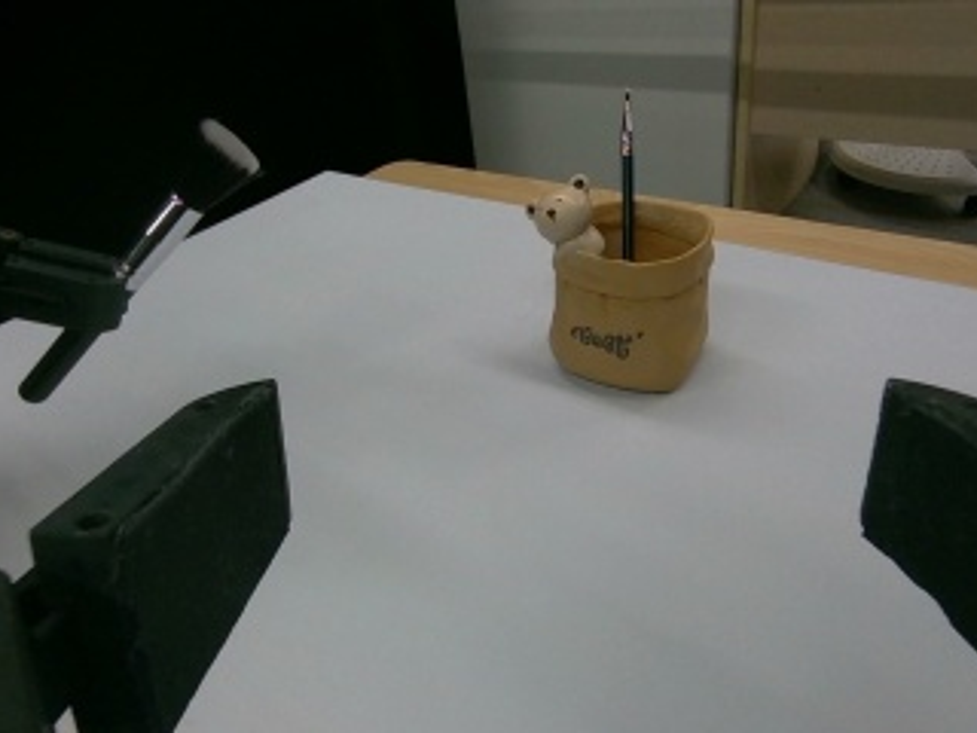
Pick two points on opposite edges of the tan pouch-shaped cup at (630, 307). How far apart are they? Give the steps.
Real size ≈ 10.0 cm
Edges: (623, 385), (640, 200)
Size in the image = √((640 - 623)² + (385 - 200)²) = 186 px
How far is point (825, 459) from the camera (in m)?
0.291
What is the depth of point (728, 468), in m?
0.294
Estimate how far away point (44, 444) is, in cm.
37.5
